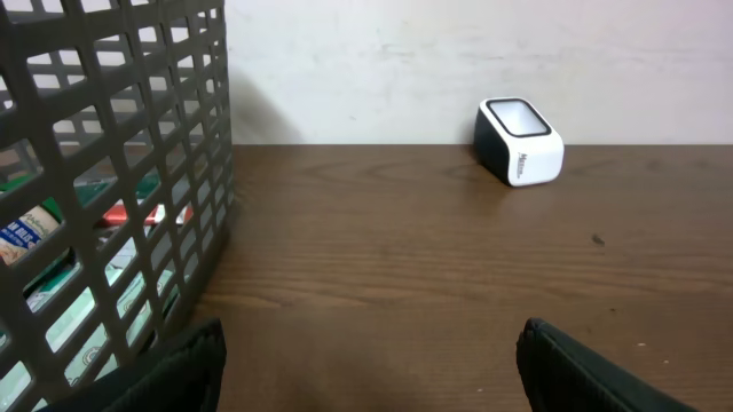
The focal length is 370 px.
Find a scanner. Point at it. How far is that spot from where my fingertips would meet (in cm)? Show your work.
Where the fingertips would meet: pixel (365, 338), depth ≈ 9.5 cm
Scanner: pixel (521, 141), depth ≈ 48.0 cm
Forward = object depth - fingertip depth = 48.0 - 9.5 = 38.5 cm
Right of the fingertips ≈ 19.8 cm
Down from the fingertips ≈ -11.8 cm
Distance = √(forward² + right² + down²) = √(38.5² + 19.8² + (-11.8)²) = 44.9 cm
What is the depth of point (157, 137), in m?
0.21
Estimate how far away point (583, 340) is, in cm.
29.6
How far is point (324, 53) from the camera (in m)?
0.54
